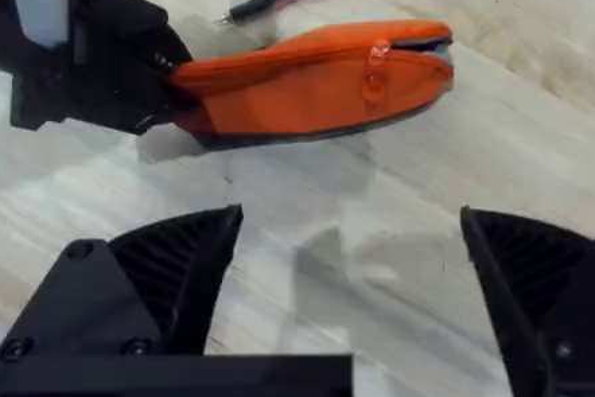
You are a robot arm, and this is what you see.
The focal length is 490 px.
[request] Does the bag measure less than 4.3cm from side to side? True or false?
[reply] false
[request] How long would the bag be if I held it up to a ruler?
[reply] 19.4cm
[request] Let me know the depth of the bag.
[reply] 36.1cm
